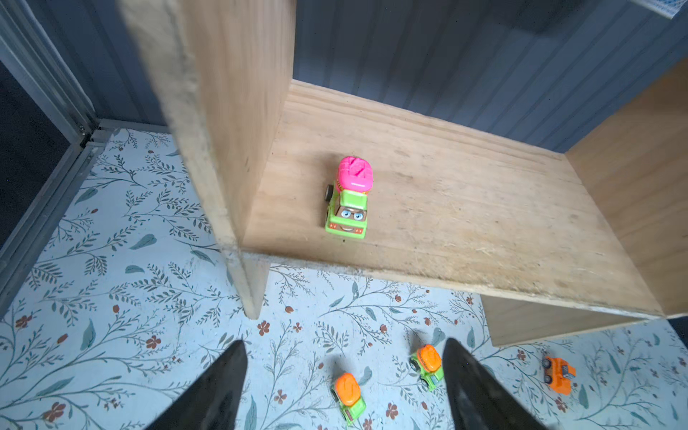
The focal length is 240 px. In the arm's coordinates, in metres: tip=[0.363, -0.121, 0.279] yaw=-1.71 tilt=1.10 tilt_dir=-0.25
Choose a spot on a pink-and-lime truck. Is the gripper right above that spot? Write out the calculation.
Pink-and-lime truck: pixel (350, 197)
Going straight down, the gripper lands at: (296, 387)
Offset right in the image ≈ 0.009 m
Offset up in the image ≈ 0.091 m
Image right, in the arm's axes = (cos(yaw), sin(yaw)) = (cos(-1.71), sin(-1.71)) = (-0.139, -0.990)
Image up, in the arm's axes = (-sin(yaw), cos(yaw)) = (0.990, -0.139)
Move = offset right · image right + offset up · image up = 0.009 · (-0.139, -0.990) + 0.091 · (0.990, -0.139) = (0.089, -0.022) m
Target = tip + move = (0.363, -0.121) + (0.089, -0.022) = (0.452, -0.143) m
Length of the move = √(0.089² + (-0.022)²) = 0.092 m
Lined up (within 0.02 m)? 0.092 ≥ 0.02, so no
